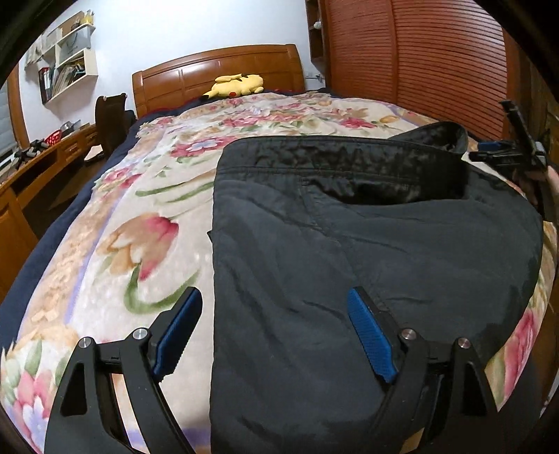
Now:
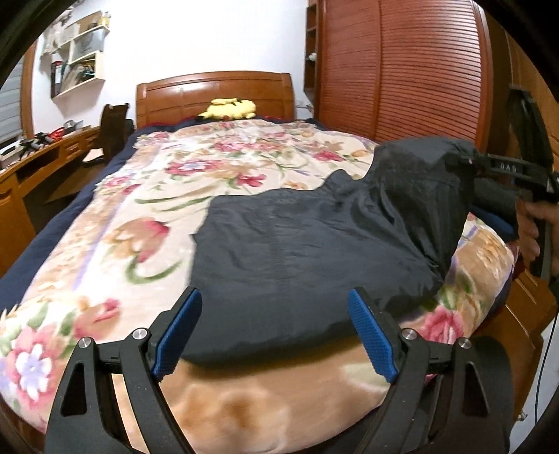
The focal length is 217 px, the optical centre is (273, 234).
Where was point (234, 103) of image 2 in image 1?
[240, 79]
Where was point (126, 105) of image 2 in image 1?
[123, 95]
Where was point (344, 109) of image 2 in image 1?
[359, 75]
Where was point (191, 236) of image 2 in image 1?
[208, 234]
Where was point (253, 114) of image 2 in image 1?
[262, 88]
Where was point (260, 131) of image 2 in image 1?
[272, 104]
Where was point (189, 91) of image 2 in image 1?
[189, 73]
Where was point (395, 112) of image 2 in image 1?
[417, 76]
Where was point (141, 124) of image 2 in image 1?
[141, 113]
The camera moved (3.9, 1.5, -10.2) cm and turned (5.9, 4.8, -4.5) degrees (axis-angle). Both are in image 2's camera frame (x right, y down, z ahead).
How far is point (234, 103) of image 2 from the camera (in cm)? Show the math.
Same point in image 1: (240, 79)
Lens distortion: too large to triangulate
Depth by eye ≈ 145.5 cm
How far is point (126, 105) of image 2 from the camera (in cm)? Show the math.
Same point in image 1: (123, 95)
Lens distortion: too large to triangulate
Depth by eye ≈ 101.6 cm
